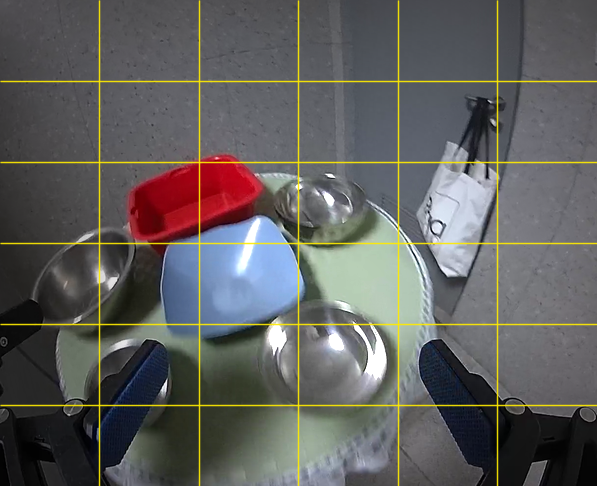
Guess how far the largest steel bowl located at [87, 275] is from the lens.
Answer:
42.9 cm
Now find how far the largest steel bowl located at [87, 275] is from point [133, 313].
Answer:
13.4 cm
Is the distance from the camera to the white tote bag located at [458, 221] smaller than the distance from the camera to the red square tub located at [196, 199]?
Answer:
No
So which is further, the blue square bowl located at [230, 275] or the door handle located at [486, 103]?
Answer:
The door handle
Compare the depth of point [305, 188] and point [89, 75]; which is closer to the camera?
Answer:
Point [305, 188]
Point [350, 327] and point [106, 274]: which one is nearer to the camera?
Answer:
Point [350, 327]
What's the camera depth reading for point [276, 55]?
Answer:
115.0 cm
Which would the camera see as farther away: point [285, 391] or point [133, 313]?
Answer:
Point [133, 313]
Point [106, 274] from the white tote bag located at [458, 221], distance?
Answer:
99.9 cm
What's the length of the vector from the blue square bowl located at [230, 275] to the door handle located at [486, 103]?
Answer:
94.1 cm
